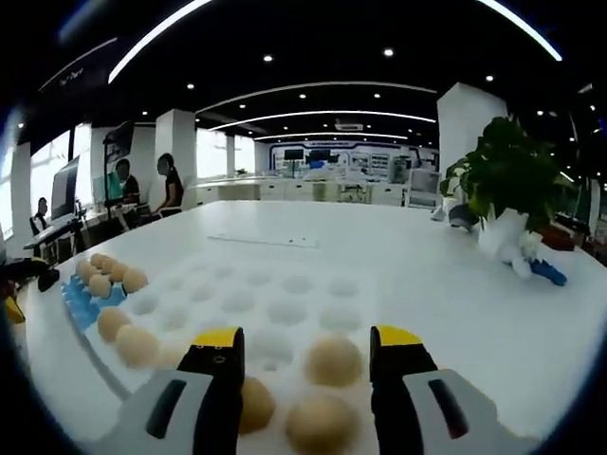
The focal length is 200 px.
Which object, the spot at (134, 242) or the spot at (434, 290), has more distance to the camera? Depth comparison of the spot at (134, 242) and the spot at (434, 290): the farther is the spot at (134, 242).
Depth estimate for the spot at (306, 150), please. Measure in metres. Along the camera's viewing axis, the spot at (306, 150) is 5.86 meters out.
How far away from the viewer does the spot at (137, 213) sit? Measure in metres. The estimated depth of the spot at (137, 213) from the camera is 1.73 meters.
